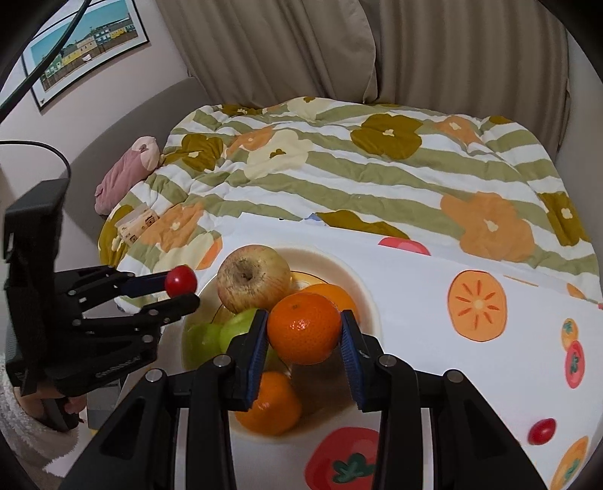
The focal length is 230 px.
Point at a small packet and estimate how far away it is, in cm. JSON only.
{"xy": [130, 227], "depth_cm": 63.2}
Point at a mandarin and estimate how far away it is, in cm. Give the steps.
Location: (304, 322)
Opposite edges: (267, 328), (341, 328)
Size in the image = 341 - 267 = 74 px
Real size ≈ 3.4 cm
Depth = focal length * real size / size in the image = 230 * 3.4 / 74 = 10.6 cm
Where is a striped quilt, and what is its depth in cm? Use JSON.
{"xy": [459, 184], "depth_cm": 50.7}
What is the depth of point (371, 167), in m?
0.627
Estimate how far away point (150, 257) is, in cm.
61.5
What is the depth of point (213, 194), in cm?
74.5
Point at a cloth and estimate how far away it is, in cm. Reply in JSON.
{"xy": [136, 164], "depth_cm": 70.9}
